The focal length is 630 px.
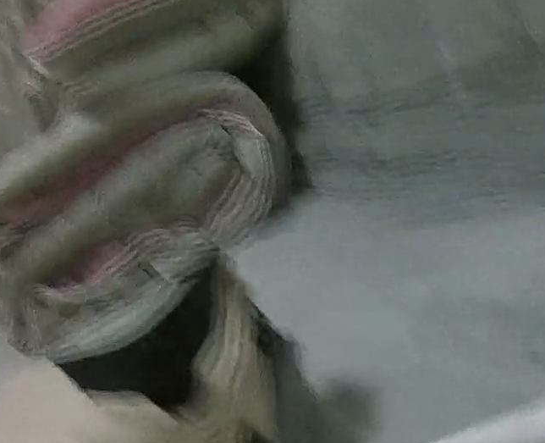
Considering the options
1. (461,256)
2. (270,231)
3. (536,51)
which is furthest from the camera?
(270,231)

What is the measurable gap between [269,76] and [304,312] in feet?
2.031

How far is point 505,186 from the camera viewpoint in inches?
20.15

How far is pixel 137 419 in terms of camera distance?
0.703 feet

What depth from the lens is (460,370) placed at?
11.69 inches

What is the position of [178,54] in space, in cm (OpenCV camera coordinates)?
(-13.9, -24.2, 88.7)

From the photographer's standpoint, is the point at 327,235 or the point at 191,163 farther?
the point at 191,163

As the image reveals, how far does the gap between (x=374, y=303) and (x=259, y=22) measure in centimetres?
64.1

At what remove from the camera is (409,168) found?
2.319ft

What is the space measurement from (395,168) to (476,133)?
139 millimetres

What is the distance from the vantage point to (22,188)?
2.616 ft

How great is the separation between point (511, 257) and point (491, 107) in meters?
0.254

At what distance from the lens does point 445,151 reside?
653mm

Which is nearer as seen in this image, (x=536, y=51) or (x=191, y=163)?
(x=536, y=51)

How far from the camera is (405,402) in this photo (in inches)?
11.56

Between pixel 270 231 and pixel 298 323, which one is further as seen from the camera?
pixel 270 231

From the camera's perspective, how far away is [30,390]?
294 millimetres

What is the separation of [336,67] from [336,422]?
24.43 inches

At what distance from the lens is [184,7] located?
34.50 inches

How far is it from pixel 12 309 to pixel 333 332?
0.583 metres

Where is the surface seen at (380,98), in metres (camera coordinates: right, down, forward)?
(0.127, -0.153, 0.760)

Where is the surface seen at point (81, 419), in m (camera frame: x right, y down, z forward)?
(-0.076, 0.073, 0.231)

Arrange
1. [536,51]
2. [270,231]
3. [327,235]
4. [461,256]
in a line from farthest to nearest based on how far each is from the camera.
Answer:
[270,231] > [327,235] > [536,51] > [461,256]
